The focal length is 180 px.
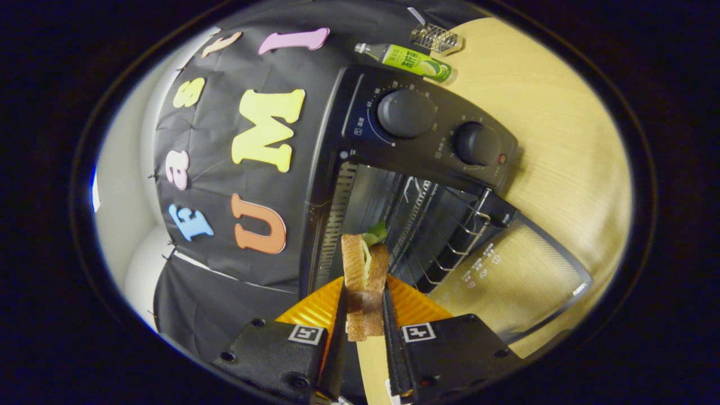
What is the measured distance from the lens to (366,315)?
0.332 ft

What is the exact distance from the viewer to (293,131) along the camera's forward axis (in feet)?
1.866

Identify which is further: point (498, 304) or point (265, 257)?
point (265, 257)

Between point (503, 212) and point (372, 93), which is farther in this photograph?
point (503, 212)

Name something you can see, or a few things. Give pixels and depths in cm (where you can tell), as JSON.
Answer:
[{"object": "sandwich", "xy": [365, 270]}, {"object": "green drink bottle", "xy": [410, 58]}, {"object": "small wire rack", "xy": [435, 38]}, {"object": "black toaster oven", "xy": [427, 141], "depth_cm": 11.8}, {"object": "wooden table", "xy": [562, 141]}]

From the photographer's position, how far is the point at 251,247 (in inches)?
29.35

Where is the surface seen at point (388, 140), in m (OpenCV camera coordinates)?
(0.016, -0.051, 0.114)

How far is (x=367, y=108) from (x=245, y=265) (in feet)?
3.461

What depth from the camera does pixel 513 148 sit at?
12.8 centimetres

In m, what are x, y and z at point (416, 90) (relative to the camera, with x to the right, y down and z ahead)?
(0.033, -0.086, 0.091)

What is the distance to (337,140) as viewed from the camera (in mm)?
110

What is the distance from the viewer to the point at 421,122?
0.329 ft

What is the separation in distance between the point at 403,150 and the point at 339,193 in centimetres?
5.9

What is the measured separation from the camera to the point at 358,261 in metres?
0.119

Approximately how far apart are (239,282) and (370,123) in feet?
4.035

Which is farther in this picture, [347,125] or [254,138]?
[254,138]

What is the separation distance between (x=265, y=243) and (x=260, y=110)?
2.200 feet

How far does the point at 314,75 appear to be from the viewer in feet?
1.542
